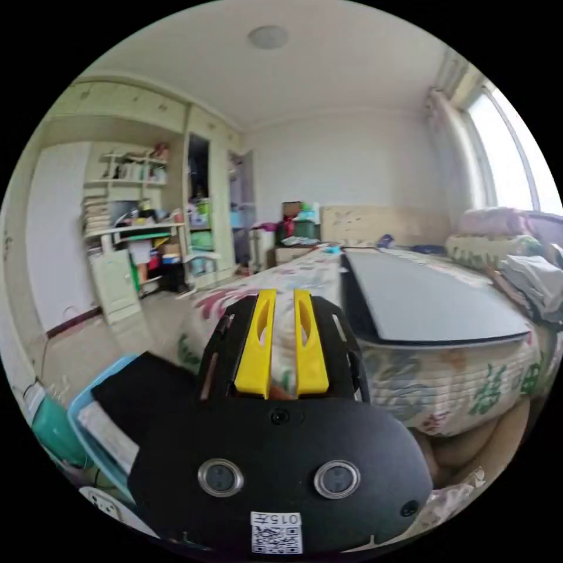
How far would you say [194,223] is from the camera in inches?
94.29

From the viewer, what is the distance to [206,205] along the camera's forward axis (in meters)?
2.538

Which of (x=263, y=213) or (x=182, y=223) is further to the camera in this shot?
(x=263, y=213)

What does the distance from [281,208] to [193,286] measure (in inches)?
87.84

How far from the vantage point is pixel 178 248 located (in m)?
2.202

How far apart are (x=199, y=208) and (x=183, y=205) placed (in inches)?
14.98

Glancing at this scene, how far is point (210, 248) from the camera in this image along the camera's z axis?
2759 millimetres

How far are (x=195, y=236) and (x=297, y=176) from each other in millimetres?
2265

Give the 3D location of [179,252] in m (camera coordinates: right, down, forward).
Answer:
(-1.609, -0.537, 2.223)

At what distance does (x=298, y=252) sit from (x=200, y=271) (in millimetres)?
1668

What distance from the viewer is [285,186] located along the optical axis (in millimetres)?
2996

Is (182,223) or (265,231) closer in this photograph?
(182,223)

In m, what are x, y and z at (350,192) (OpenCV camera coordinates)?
(1.282, -1.809, 2.684)

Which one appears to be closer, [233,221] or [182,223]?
[182,223]

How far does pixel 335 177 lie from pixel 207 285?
3103 mm

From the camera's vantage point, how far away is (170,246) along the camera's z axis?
2.093 metres

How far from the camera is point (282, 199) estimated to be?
307.6cm

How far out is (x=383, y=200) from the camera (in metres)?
2.536

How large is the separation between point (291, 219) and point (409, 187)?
8.045ft

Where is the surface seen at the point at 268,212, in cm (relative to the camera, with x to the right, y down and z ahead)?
(-30.7, -154.7, 321.3)

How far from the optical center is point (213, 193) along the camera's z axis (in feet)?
8.420
